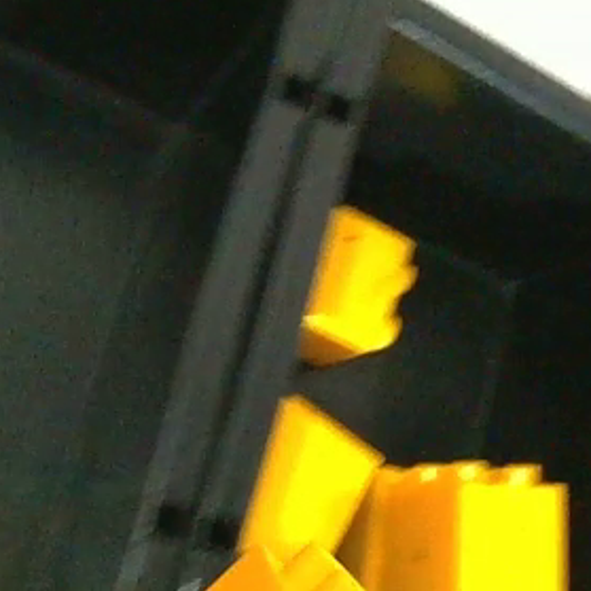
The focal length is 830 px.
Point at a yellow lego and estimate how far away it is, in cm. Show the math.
Location: (367, 272)
Opposite edges: (342, 360), (378, 223)
Span in pixels = √((378 − 342)² + (360 − 223)²) = 142 px
Real span ≈ 3.8 cm
Distance from the camera = focal length × real span ÷ span in pixels = 830 × 3.8 ÷ 142 = 22.2 cm
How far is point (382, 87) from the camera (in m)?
0.198
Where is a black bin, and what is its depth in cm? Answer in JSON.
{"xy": [564, 310], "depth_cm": 24.9}
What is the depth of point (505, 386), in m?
0.263
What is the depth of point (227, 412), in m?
0.154
